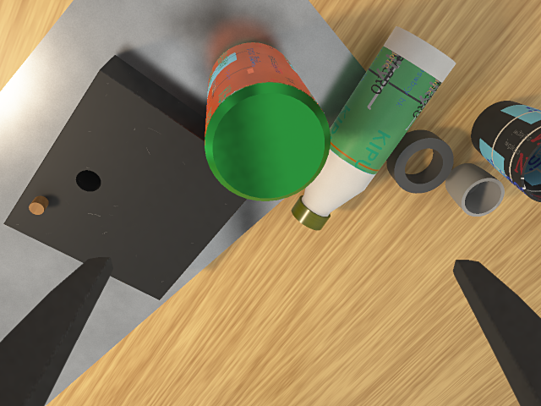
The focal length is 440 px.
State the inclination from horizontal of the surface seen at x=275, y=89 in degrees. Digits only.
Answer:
44
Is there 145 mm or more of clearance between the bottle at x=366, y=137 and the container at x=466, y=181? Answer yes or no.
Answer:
No.
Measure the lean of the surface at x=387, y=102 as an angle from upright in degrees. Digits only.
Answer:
66
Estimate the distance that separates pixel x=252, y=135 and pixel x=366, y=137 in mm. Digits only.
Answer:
118
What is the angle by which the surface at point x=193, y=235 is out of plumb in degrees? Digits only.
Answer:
90
